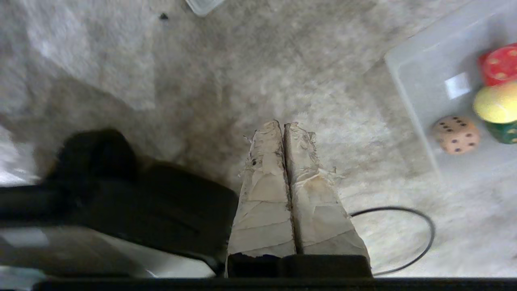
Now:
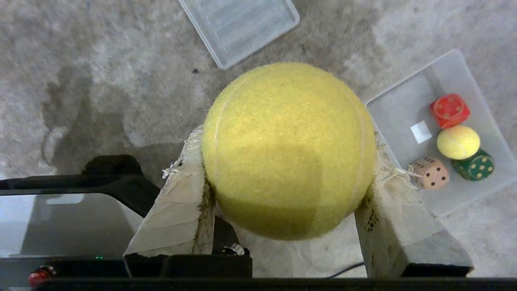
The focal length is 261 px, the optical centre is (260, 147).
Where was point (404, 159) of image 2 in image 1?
[429, 117]
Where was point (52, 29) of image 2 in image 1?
out of view
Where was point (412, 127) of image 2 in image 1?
[447, 81]
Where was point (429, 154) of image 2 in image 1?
[461, 111]
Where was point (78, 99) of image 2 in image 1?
[18, 60]
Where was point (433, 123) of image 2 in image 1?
[476, 76]
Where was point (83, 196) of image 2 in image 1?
[57, 231]
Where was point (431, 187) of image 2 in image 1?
[455, 153]
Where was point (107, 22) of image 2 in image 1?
out of view
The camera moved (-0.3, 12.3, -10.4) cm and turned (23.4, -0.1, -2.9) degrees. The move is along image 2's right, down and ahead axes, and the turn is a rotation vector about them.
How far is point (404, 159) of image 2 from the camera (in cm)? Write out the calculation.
Match in image 1: (429, 117)
Lens distortion: small
Without the rotation = (429, 117) rotated by (-23.4, 0.1, 2.9) degrees = (436, 235)
Shift in y = 235 - 159 = 76 px
Pixels from centre = 235 - 147 = 88 px
Depth = (focal length * move down - pixels from centre * move ahead) / shift = (261 * 12.3 - 88 * (-10.4)) / 76 = (3210.3 - (-915.2)) / 76 = 4125.5 / 76 = 54.3 cm
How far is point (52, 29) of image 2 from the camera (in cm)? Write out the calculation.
Match in image 1: out of view, so can't triangulate
Depth by eye: about 53.5 cm
